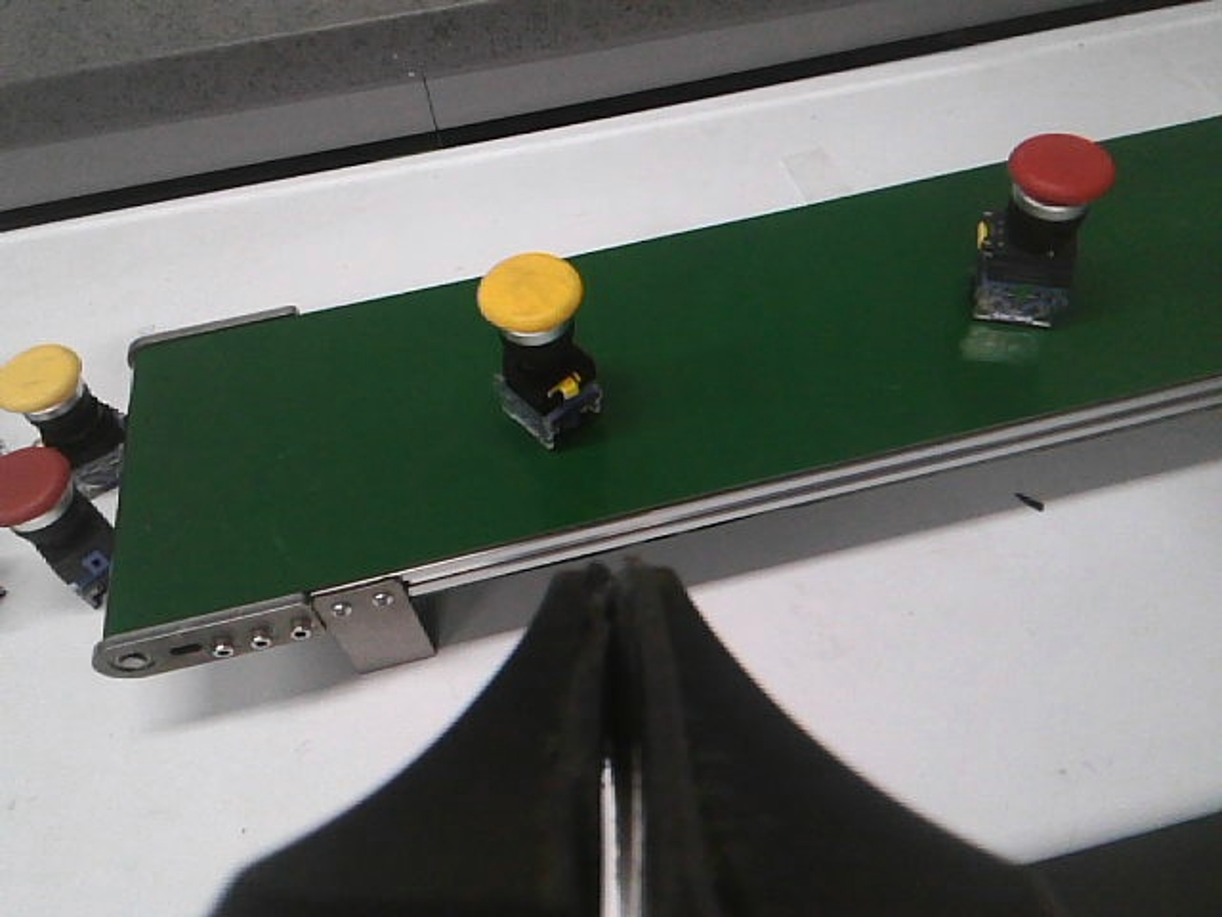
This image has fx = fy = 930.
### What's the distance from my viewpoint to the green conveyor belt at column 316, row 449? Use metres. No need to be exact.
0.39

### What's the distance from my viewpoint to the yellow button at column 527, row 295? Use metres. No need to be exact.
0.33

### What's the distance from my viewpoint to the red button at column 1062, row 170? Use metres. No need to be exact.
0.36

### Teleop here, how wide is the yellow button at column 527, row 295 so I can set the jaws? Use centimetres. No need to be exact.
4

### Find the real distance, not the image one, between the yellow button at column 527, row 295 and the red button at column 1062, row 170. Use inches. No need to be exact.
8

